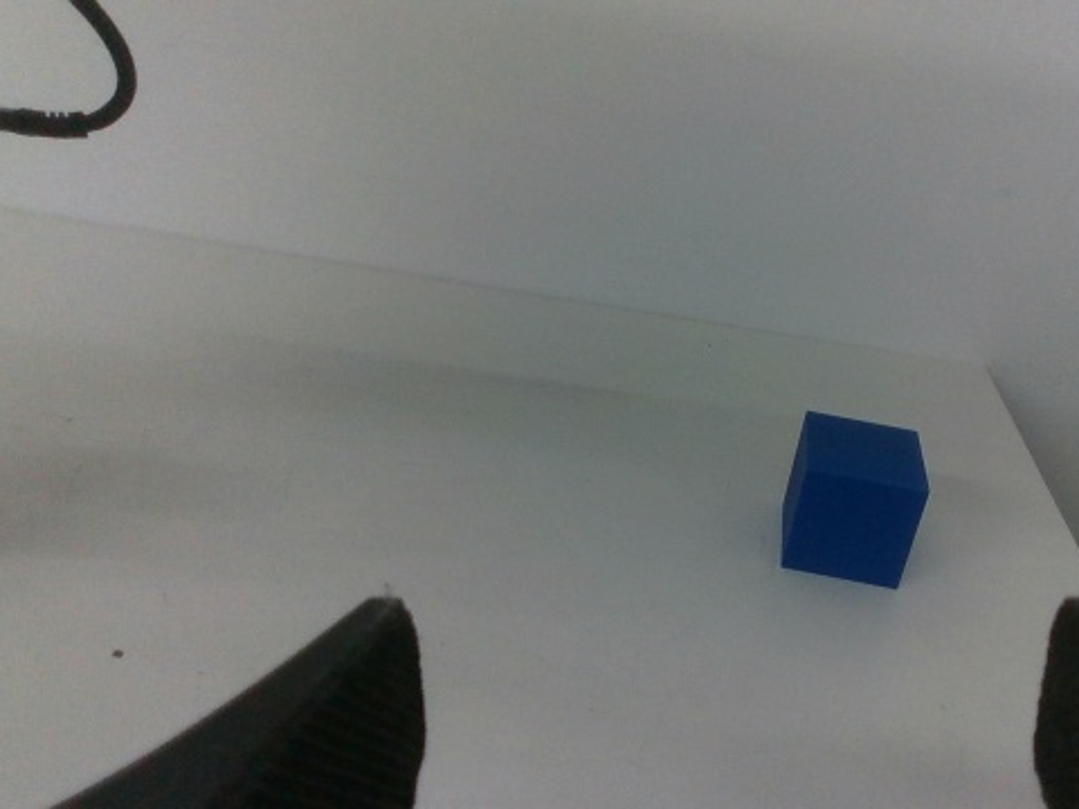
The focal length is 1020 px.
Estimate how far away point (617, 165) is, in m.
0.605
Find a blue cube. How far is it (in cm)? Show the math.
Pixel: (853, 500)
Endpoints: (840, 579), (871, 422)
Size in pixels = sqrt((871 - 840)**2 + (579 - 422)**2) = 160 px
Actual size ~ 6.7 cm
Depth = focal length * actual size / size in pixels = 1020 * 6.7 / 160 = 42.7 cm
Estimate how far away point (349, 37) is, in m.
0.574
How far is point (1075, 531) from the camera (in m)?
0.720
